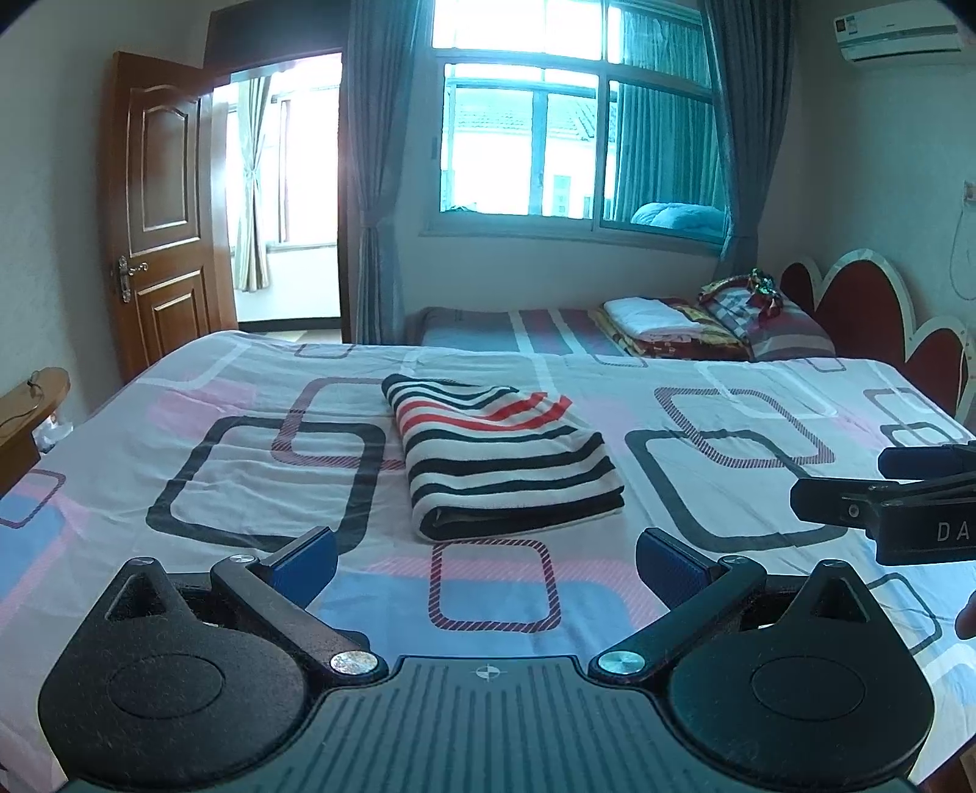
Question: To slip past the red headboard at (867, 312) without contact, should the gripper travel along the right or left part of the frame?
Answer: left

Question: To make the centring error on the red headboard at (867, 312) worse, should the camera be rotated right or left?
Answer: left

